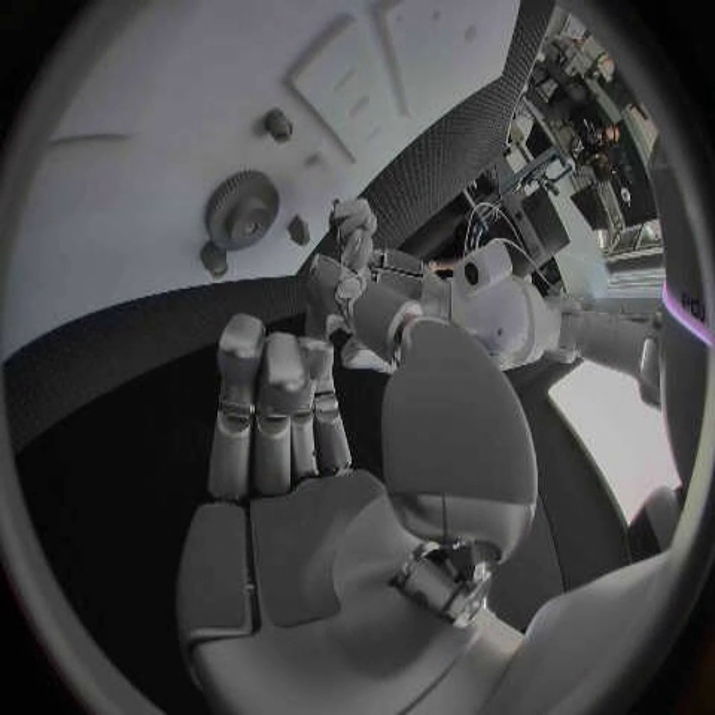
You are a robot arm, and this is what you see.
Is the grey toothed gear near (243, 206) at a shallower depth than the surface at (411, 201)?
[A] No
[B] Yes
B
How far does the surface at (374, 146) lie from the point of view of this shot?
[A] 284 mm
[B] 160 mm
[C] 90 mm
B
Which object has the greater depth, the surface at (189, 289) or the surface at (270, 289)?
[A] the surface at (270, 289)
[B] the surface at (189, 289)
A
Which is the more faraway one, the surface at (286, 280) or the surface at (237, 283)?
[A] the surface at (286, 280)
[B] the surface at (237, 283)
A
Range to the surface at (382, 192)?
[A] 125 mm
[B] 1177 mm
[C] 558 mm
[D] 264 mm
D
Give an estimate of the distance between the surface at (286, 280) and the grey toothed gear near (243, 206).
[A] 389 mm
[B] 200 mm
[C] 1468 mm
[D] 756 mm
B
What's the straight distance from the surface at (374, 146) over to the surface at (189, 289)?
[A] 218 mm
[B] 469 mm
A
